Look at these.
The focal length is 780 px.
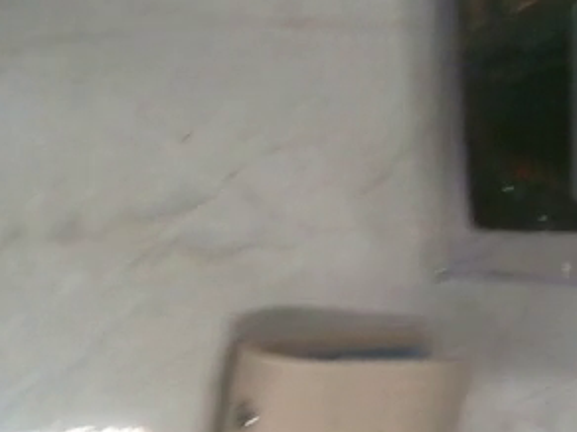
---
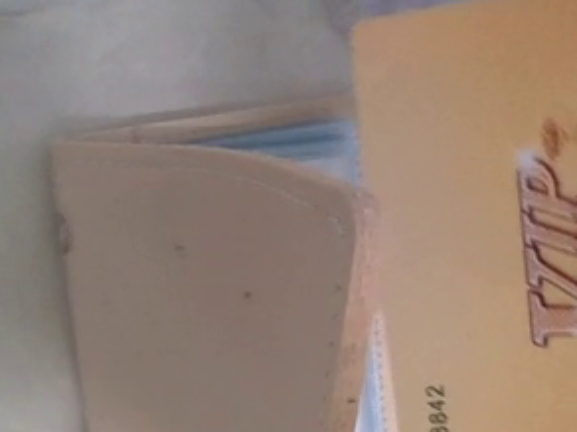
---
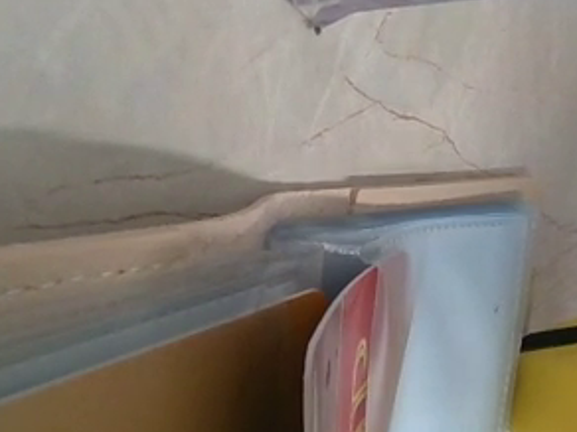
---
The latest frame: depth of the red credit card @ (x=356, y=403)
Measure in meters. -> 0.103
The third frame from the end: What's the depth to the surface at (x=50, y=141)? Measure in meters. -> 0.151
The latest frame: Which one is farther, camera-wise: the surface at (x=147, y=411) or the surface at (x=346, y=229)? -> surface at (x=346, y=229)
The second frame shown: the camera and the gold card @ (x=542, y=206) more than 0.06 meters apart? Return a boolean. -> true
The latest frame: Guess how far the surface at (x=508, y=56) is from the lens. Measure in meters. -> 0.140
